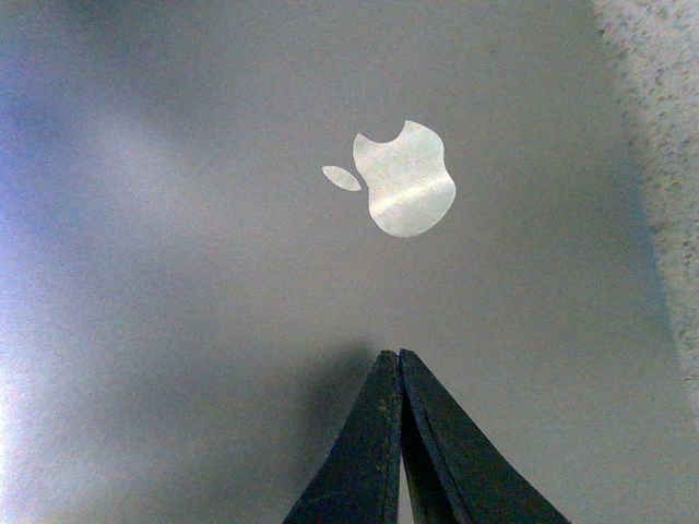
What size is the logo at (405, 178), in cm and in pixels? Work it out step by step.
Real span ~ 2.7 cm
Endpoints: (394, 138), (421, 232)
Span in the image = sqrt((421 - 394)**2 + (232 - 138)**2) = 98 px
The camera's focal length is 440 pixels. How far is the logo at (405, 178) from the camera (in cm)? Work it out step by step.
Depth = focal length * real span / span in the image = 440 * 2.7 / 98 = 12.1 cm
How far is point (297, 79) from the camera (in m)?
0.108
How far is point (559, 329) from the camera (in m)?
0.148
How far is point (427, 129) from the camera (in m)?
0.126
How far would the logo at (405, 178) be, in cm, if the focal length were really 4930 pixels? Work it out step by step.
Depth = focal length * real span / span in the image = 4930 * 2.7 / 98 = 135.8 cm
